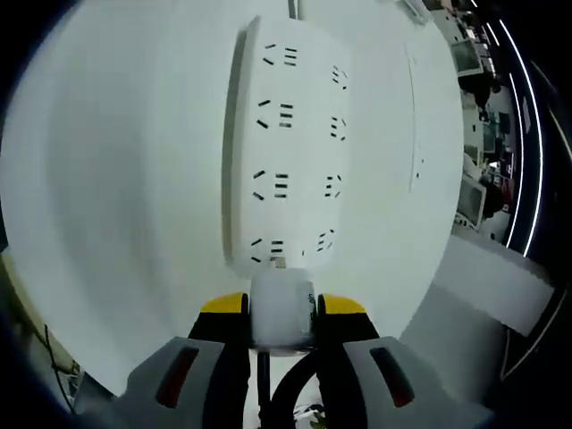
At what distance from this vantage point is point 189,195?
0.13 metres

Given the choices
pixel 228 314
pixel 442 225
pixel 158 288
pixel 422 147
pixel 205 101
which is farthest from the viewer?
pixel 442 225

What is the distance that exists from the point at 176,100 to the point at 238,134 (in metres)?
0.06

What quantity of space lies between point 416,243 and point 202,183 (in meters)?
0.44

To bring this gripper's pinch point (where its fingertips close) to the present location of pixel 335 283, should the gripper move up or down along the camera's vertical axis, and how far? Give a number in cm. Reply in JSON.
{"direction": "down", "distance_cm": 4.0}

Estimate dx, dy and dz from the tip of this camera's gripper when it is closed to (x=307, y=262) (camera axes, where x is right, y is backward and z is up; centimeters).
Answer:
(0.6, -1.8, 1.8)

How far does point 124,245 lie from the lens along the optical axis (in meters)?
0.11

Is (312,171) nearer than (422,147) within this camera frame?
Yes

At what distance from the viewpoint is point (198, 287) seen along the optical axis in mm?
152

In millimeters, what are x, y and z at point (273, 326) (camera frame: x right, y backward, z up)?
(-6, -84, -57)

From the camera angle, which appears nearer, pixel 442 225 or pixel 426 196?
pixel 426 196

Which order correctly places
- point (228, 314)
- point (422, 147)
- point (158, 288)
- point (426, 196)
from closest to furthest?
point (228, 314)
point (158, 288)
point (422, 147)
point (426, 196)

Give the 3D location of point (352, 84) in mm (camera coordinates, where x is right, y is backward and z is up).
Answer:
(74, -162, 143)

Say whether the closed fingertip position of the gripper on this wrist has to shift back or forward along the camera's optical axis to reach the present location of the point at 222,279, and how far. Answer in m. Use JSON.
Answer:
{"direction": "forward", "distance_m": 0.033}

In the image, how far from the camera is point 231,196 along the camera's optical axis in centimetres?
13.6

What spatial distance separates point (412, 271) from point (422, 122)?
1.225 feet

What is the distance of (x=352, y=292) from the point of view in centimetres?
27.5

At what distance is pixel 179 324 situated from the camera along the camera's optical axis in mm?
152

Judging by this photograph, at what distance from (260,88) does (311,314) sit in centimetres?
14.1

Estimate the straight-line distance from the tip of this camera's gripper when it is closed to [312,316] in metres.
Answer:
0.04

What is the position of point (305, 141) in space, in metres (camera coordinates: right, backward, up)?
(0.013, -0.118, 0.048)

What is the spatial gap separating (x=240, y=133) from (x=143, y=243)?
4.47 inches

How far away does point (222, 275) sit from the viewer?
0.16 m

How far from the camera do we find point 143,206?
0.11m

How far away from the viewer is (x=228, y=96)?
118 millimetres

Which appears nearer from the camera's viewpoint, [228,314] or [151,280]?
[228,314]

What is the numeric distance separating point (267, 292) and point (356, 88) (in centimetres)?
21.6
